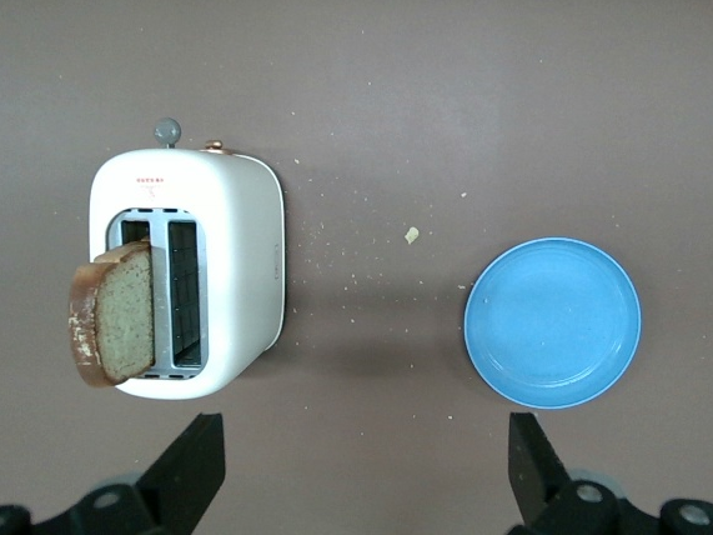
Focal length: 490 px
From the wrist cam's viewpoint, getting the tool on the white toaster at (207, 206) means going up.
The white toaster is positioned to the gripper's left.
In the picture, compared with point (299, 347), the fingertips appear lower.
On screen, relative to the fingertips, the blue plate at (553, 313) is higher.
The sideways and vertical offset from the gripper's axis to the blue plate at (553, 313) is 0.189 metres right and 0.056 metres down.
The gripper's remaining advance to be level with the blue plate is 0.392 metres.
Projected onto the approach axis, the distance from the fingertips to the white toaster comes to 0.246 metres.
